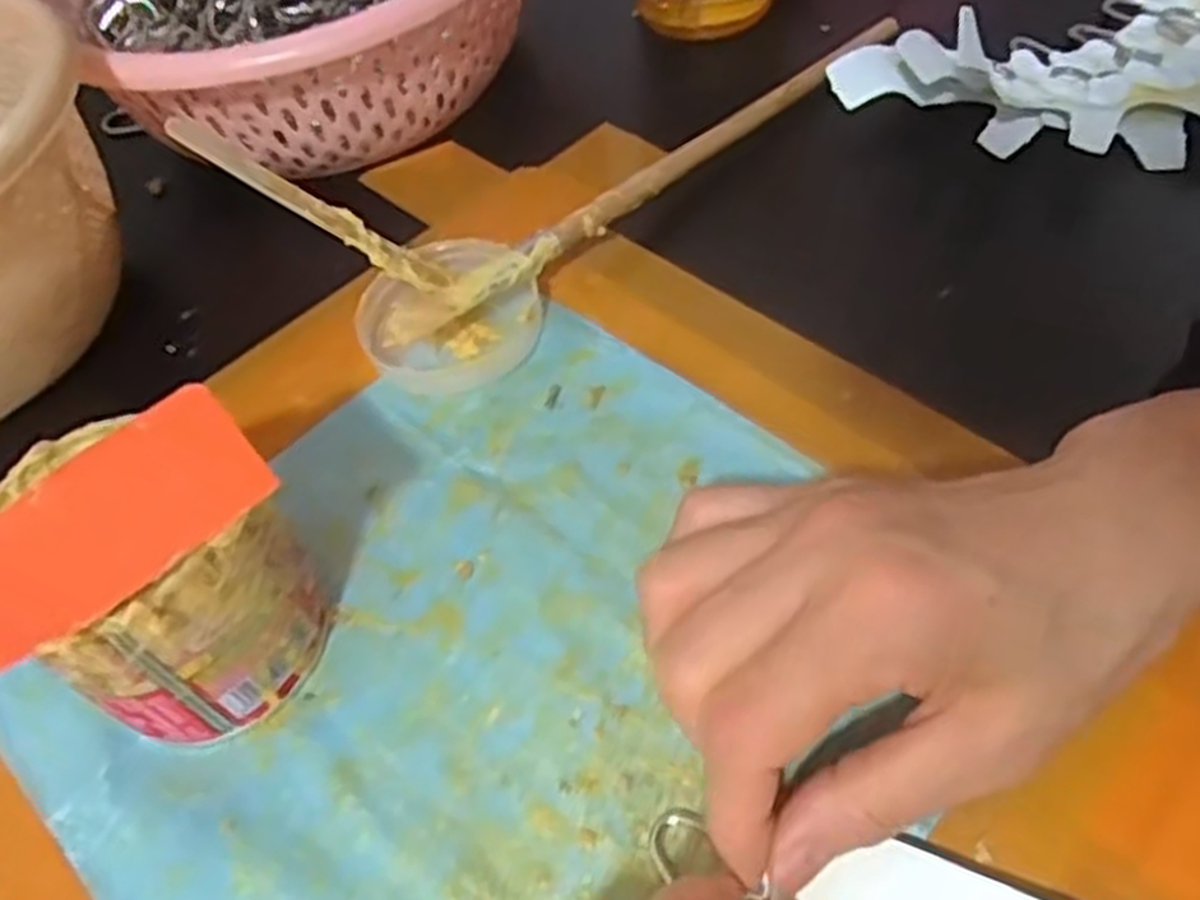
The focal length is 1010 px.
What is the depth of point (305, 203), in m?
0.357
